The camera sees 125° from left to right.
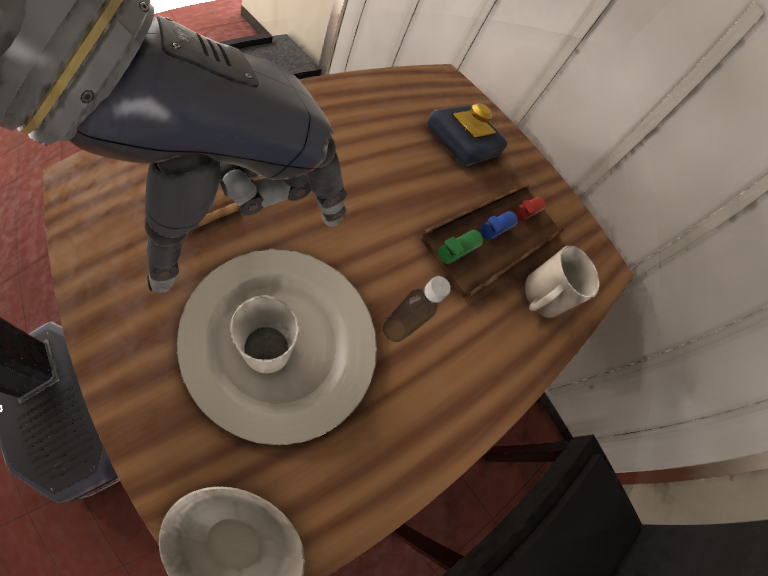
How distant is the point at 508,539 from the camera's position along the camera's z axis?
0.601 m

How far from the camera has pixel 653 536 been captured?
595mm

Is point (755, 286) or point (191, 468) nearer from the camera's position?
point (191, 468)

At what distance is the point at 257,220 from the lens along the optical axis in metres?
0.464

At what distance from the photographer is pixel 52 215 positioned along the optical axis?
361mm

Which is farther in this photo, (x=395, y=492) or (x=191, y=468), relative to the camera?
(x=395, y=492)

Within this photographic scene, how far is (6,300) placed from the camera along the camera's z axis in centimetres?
83.0

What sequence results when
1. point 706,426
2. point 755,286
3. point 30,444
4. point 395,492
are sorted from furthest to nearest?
point 706,426, point 30,444, point 755,286, point 395,492

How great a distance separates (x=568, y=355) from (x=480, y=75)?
2.608 ft

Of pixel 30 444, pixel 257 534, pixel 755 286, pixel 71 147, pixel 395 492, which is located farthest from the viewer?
pixel 71 147

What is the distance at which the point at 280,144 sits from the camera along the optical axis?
0.116 m

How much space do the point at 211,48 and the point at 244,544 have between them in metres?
0.424

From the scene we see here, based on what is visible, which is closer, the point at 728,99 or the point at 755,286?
the point at 728,99

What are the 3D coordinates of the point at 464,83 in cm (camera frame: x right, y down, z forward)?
(21.2, -53.9, 80.2)

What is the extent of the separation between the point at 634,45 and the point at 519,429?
1.357 m

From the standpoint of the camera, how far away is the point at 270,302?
33.9 centimetres

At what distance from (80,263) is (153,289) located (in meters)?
0.342

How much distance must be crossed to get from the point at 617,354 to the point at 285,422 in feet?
3.181

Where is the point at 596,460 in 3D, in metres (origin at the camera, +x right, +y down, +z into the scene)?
(0.545, 0.443, 0.710)

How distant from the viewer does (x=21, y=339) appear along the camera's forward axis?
1.761ft

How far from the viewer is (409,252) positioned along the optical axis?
20.34 inches

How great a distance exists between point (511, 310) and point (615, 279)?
0.339 meters

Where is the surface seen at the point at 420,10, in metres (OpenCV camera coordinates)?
(0.117, -0.886, 0.873)
